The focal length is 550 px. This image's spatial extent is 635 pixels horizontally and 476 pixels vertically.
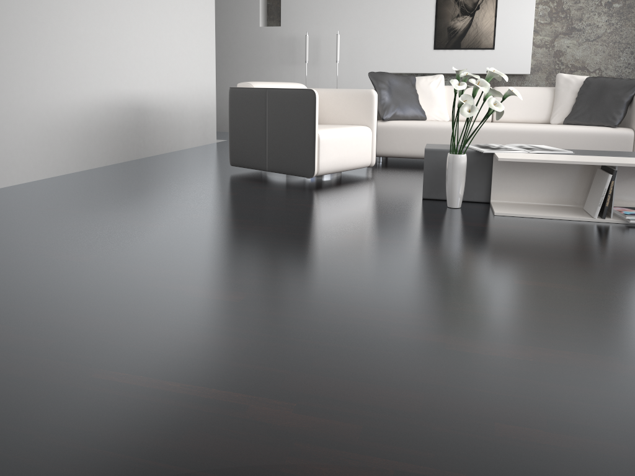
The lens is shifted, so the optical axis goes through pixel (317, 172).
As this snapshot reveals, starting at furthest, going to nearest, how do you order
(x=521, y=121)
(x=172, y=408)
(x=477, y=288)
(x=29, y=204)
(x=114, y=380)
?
1. (x=521, y=121)
2. (x=29, y=204)
3. (x=477, y=288)
4. (x=114, y=380)
5. (x=172, y=408)

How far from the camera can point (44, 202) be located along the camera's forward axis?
308 centimetres

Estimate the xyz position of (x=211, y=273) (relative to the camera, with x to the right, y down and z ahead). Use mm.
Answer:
(-383, 366, 1977)

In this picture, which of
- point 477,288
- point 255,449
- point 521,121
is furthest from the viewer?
point 521,121

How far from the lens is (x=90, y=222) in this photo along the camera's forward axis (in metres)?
2.66

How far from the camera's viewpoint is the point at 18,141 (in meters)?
3.61

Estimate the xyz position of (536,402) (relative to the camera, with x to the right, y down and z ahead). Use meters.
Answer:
(0.48, 0.50, 1.20)

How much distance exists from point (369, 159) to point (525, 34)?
3.63m

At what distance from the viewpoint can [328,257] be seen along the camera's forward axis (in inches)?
86.1

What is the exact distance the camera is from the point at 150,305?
1681mm

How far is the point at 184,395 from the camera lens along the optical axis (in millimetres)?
1198

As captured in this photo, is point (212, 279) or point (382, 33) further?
point (382, 33)

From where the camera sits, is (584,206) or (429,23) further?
(429,23)

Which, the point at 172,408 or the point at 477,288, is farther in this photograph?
the point at 477,288

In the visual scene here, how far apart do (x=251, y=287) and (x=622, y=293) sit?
1.26 meters

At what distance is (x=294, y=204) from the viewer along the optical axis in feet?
10.3

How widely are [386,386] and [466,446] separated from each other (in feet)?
0.80

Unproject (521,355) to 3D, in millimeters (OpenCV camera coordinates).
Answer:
(526, 471, 1406)

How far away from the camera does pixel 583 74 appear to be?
685 cm

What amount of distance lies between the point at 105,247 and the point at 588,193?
101 inches

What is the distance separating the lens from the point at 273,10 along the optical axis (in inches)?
306

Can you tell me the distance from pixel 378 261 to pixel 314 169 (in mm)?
1657

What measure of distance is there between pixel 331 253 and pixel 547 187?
1.59 m
